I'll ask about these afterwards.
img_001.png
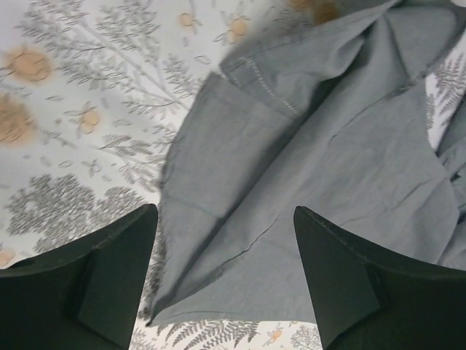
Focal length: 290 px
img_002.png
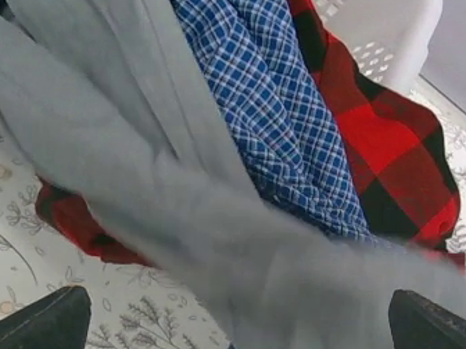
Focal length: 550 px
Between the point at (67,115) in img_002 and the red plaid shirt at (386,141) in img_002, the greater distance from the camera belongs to the red plaid shirt at (386,141) in img_002.
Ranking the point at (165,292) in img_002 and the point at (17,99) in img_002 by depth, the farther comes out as the point at (165,292) in img_002.
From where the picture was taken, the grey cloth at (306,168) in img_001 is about 262 millimetres away.
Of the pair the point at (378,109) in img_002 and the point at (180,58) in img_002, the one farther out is the point at (378,109) in img_002.
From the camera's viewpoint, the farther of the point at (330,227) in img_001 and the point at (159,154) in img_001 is the point at (159,154) in img_001.
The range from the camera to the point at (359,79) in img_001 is 253 millimetres.
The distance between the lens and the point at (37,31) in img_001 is 171 millimetres.
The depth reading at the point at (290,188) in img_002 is 223 millimetres.
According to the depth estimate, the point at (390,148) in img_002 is 301 millimetres from the camera.
